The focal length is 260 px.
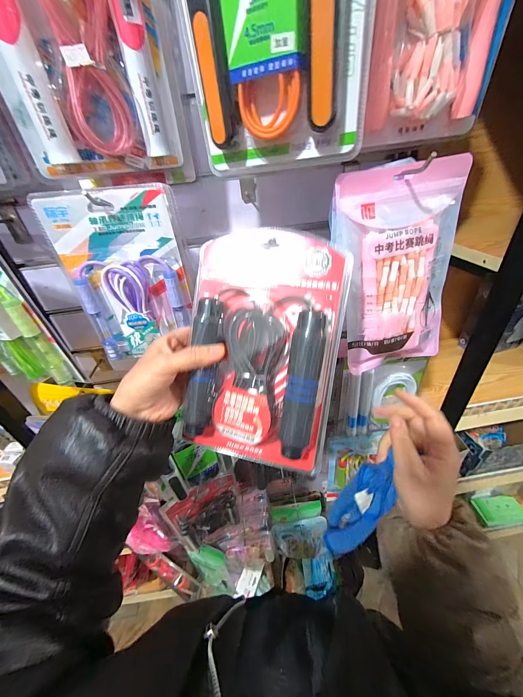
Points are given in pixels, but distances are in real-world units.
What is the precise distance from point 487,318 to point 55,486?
626 millimetres

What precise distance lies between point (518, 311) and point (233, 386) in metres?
0.851

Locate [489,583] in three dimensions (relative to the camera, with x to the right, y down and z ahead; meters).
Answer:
(0.204, 0.212, 0.232)

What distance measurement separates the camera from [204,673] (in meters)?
0.191

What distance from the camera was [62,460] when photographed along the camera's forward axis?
0.708ft

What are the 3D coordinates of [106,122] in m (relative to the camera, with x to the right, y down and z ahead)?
(-0.172, -0.251, 0.286)

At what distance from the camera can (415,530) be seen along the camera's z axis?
0.259 metres

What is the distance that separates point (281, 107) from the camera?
0.786 feet

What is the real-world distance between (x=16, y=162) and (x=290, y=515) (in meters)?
0.897

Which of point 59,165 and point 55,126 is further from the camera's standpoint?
point 59,165

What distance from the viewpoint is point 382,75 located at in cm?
28.4

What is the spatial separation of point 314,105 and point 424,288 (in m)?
0.245

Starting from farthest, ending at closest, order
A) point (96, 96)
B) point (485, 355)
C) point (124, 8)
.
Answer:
point (485, 355)
point (96, 96)
point (124, 8)

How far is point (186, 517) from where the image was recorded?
0.576 m

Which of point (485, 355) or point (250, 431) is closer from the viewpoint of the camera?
point (250, 431)

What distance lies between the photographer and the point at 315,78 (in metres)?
0.221

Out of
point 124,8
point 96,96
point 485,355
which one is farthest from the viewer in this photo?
point 485,355

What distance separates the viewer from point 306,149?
26.8 centimetres

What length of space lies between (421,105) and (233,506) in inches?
30.59

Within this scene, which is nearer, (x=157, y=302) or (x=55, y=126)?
(x=55, y=126)

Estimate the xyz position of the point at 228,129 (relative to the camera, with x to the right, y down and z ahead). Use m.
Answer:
(-0.034, -0.226, 0.266)

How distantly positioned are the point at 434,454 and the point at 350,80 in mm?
361

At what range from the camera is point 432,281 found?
1.137 ft
